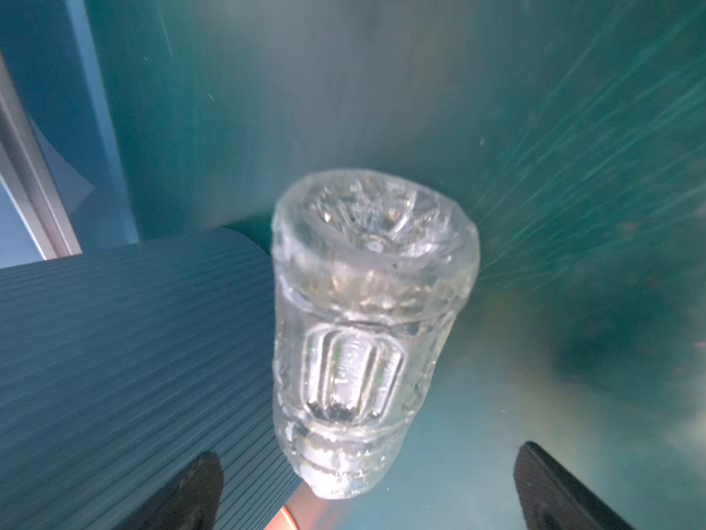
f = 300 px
<question>Tell me the distance from the viewpoint to the point at (514, 251).</question>
<answer>9.7cm</answer>
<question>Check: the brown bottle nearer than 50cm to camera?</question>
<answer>I can't tell, because I don't see any brown bottle.</answer>
<question>At which pixel can you see the scratched green bench, and how far away, in centimeters?</question>
<answer>(587, 160), 7.8cm</answer>
<question>How far is the point at (360, 116) from the point at (621, 474)?</question>
<answer>15.2cm</answer>
<question>I need to know: is the aluminium rail over 10cm from the camera?</question>
<answer>yes</answer>
